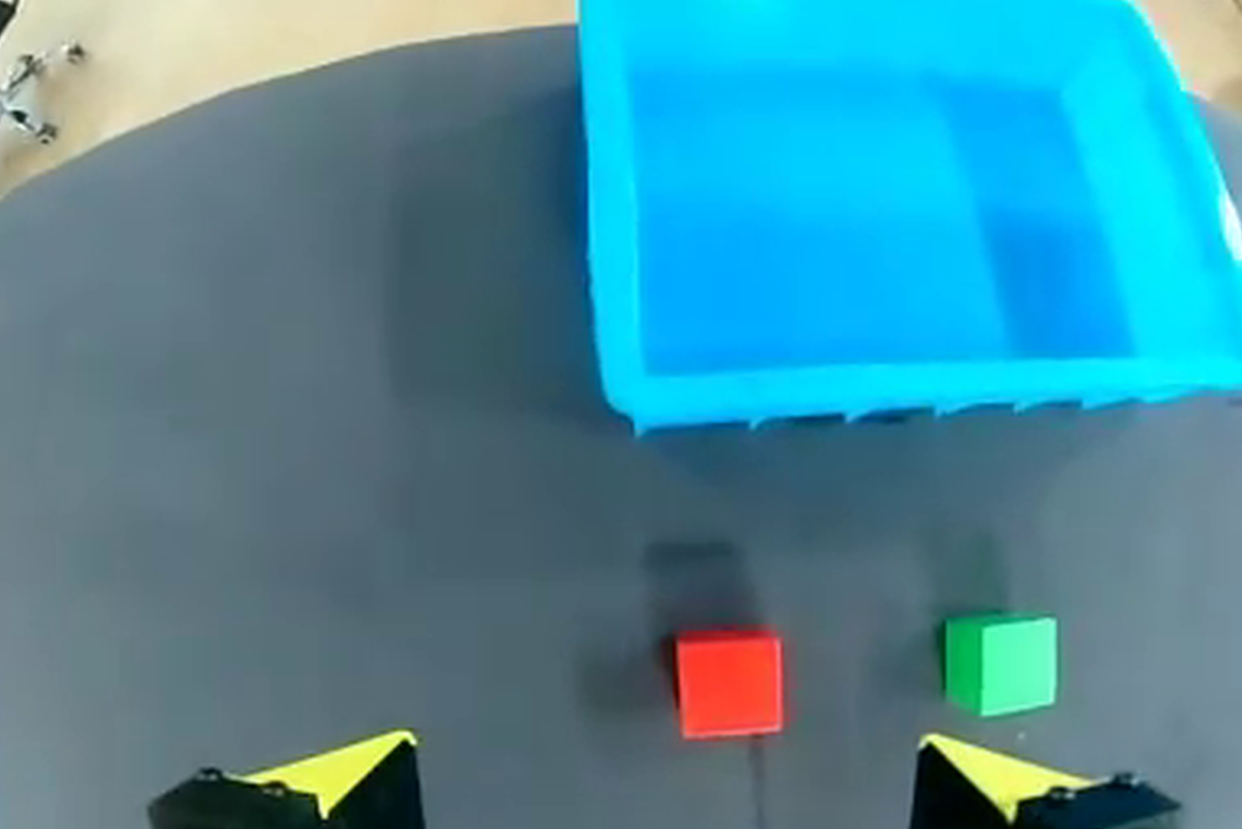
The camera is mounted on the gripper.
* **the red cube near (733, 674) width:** 31 mm
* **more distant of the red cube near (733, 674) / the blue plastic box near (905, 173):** the blue plastic box
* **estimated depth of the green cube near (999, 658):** 195 mm
